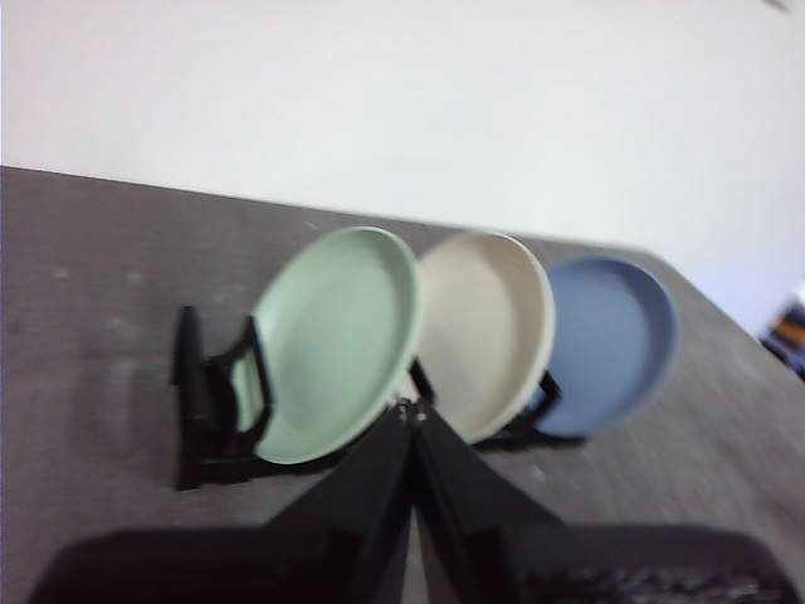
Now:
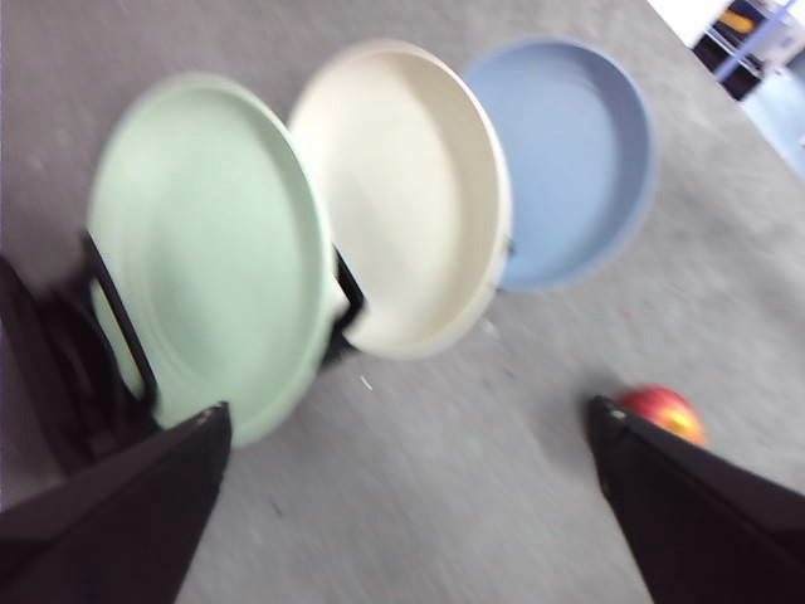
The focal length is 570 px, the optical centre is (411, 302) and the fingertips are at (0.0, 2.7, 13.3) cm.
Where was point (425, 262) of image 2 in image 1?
[484, 381]
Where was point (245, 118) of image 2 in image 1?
[380, 250]
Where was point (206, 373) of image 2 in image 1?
[299, 424]
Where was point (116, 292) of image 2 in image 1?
[263, 349]
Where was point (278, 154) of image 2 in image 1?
[397, 274]
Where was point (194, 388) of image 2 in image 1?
[286, 436]
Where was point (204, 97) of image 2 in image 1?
[354, 239]
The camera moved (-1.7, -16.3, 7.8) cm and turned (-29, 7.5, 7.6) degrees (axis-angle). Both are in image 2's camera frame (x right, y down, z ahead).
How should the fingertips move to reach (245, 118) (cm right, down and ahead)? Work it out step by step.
Match in image 1: (380, 250)
Lens distortion: small
Corrected for the turn = (380, 250) rotated by (29, -7.5, -7.6) degrees = (258, -78)
Parallax in y = -78 - 118 = -196 px
Pixels from centre = -78 - 302 = -380 px
Depth = (focal length * move down - pixels from centre * move ahead) / parallax = (570 * (-16.3) - (-380) * 7.8) / (-196) = (-9291 - (-2964)) / (-196) = -6327 / (-196) = 32.3 cm
Right of the camera: about -9.3 cm
Down from the camera: about -10.3 cm
From the fingertips = (right, down, depth) - fingertips = (-9.3, -10.3, 32.3) - (0.0, 2.7, 13.3) = (-9.3, -13.0, 19.0) cm
If I closed now, would that point be between the fingertips? no
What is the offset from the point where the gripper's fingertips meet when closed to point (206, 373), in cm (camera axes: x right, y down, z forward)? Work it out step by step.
Match in image 1: (299, 424)
Lens distortion: small
Corrected for the turn = (299, 424) rotated by (29, -7.5, -7.6) degrees = (213, 148)
Parallax in y = 148 - 373 = -225 px
Pixels from centre = 148 - 302 = -154 px
Depth = (focal length * move down - pixels from centre * move ahead) / parallax = (570 * (-16.3) - (-154) * 7.8) / (-225) = (-9291 - (-1201.2)) / (-225) = -8089.8 / (-225) = 36.0 cm
Right of the camera = (x - centre x) * depth / focal length = (206 - 411) * 36.0 / 570 = -12.9 cm
Down from the camera = (y - centre y) * depth / focal length = (373 - 302) * 36.0 / 570 = 4.5 cm
From the fingertips = (right, down, depth) - fingertips = (-12.9, 4.5, 36.0) - (0.0, 2.7, 13.3) = (-12.9, 1.8, 22.7) cm
If I closed now, would that point be between the fingertips? no
